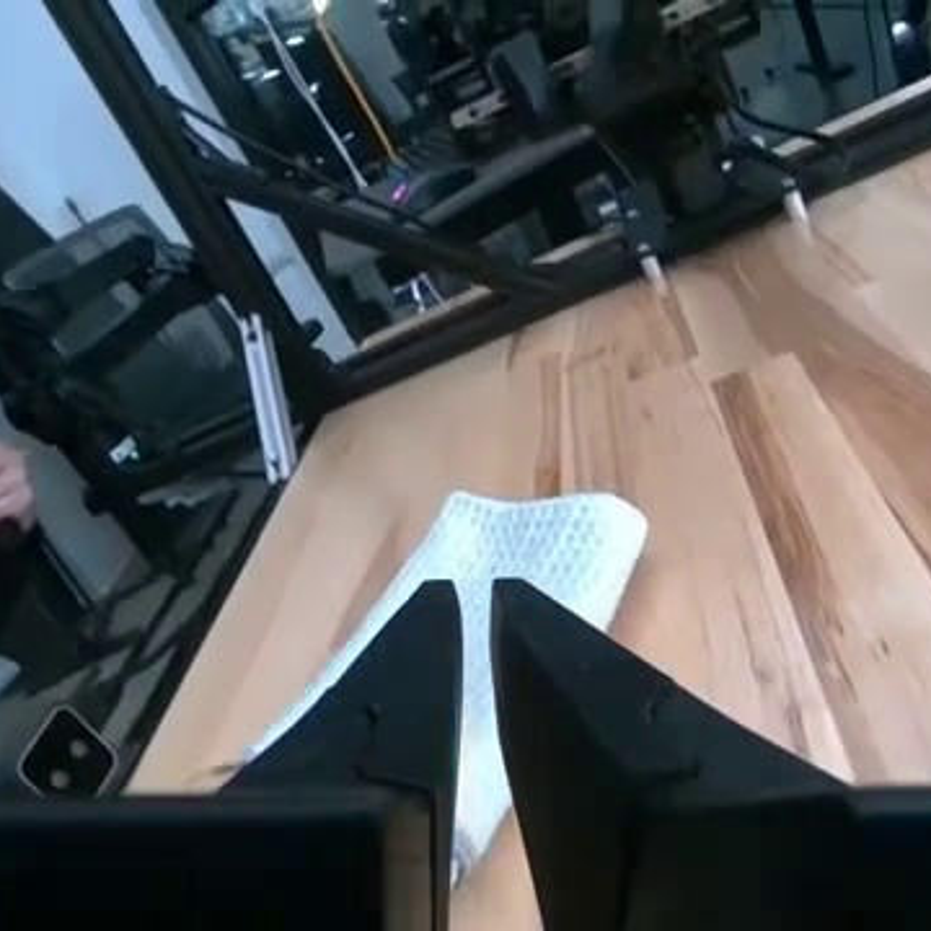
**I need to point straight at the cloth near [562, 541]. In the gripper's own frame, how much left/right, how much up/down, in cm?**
right 6.0 centimetres and down 10.1 centimetres

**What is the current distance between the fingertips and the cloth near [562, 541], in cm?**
approximately 25.9 centimetres

